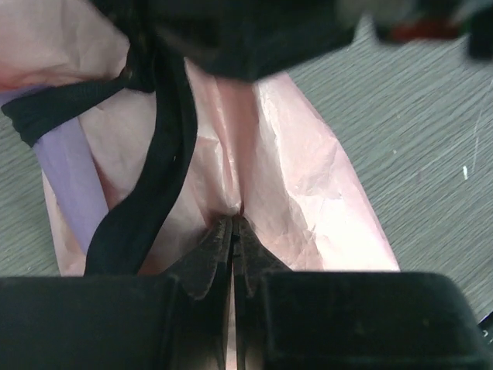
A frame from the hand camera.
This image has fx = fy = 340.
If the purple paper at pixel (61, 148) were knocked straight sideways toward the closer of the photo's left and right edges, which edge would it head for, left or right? left
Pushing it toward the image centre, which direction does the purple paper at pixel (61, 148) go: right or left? right
